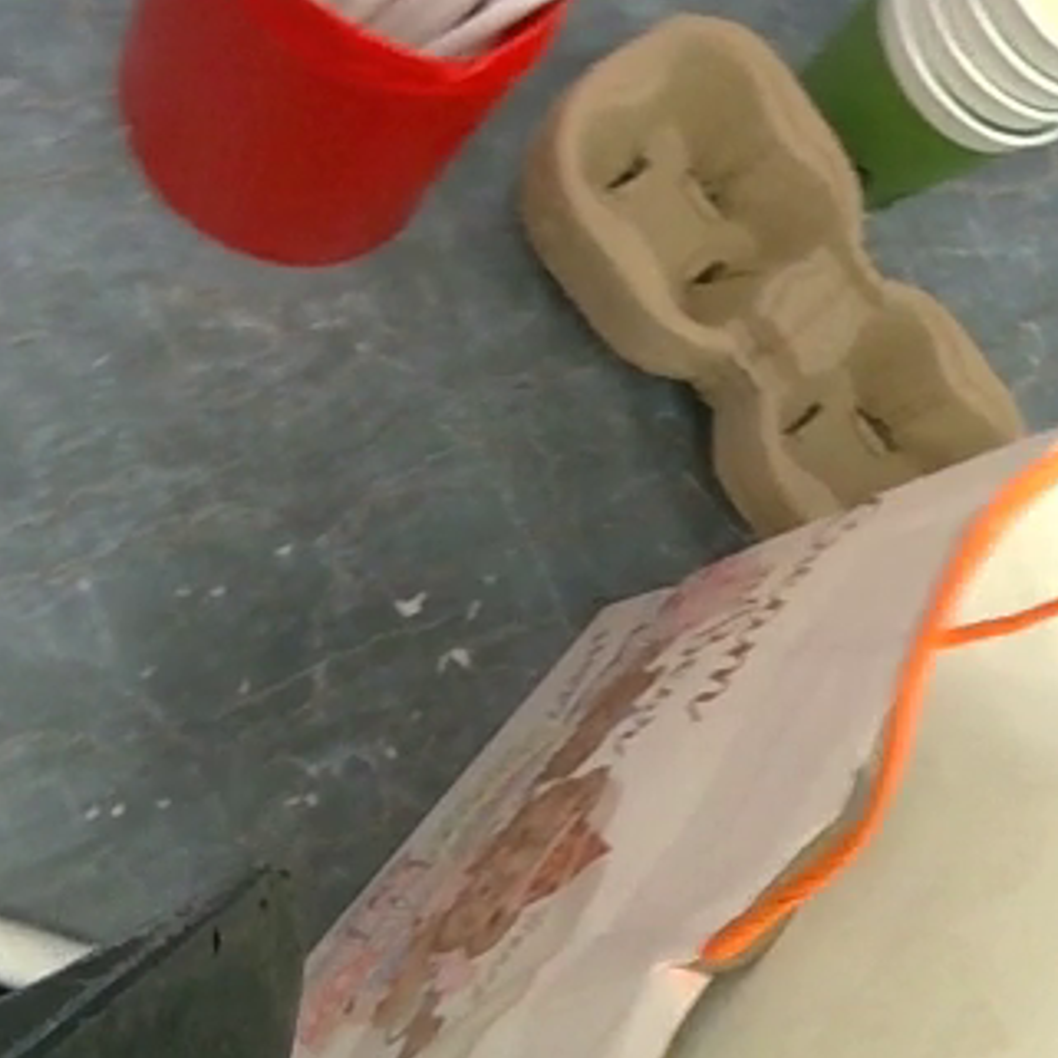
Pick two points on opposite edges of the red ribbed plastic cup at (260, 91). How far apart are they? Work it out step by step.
True span ≈ 10.8 cm
Opposite edges: (124, 56), (462, 144)
Span in the image = √((462 − 124)² + (144 − 56)²) = 349 px
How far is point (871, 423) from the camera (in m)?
0.56
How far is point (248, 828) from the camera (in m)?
0.47
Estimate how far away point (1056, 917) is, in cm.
37.3
